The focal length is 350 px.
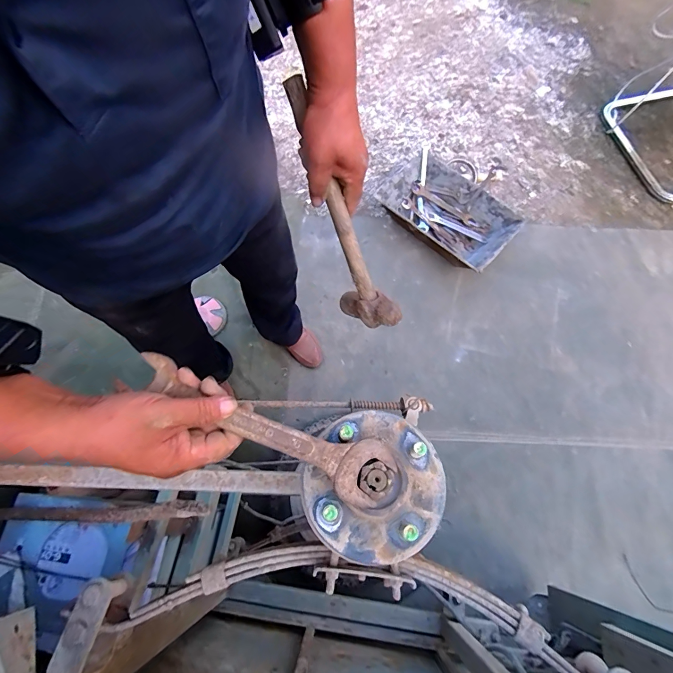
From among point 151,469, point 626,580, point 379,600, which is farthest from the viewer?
point 626,580

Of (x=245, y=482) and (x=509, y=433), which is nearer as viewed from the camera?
(x=245, y=482)

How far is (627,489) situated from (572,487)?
16.7 centimetres

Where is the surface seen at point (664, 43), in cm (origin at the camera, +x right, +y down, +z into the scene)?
(154.0, -137.4, 166.1)

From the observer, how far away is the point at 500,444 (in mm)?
1109

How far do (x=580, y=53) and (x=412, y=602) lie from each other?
7.950 feet

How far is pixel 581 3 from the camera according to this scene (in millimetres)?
1752

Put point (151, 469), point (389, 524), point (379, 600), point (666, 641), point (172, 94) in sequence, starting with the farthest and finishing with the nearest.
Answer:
1. point (379, 600)
2. point (666, 641)
3. point (389, 524)
4. point (151, 469)
5. point (172, 94)

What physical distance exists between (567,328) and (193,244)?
1269 mm

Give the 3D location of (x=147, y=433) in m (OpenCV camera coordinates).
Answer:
(-0.144, 0.073, 0.269)

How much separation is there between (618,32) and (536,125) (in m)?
0.804

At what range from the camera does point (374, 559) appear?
0.314 m

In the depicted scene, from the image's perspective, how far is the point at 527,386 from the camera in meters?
1.166

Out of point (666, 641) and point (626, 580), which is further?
point (626, 580)

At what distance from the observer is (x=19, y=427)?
248 mm

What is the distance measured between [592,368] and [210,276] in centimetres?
133.8

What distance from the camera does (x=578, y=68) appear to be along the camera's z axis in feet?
5.488

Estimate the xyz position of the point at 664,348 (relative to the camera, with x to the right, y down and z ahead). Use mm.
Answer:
(1090, 38, 1177)

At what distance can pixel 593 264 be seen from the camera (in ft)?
4.266

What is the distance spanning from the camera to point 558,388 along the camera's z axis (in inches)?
45.62

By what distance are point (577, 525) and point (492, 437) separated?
13.39 inches

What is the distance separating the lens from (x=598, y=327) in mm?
1219

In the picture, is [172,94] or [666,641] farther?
[666,641]
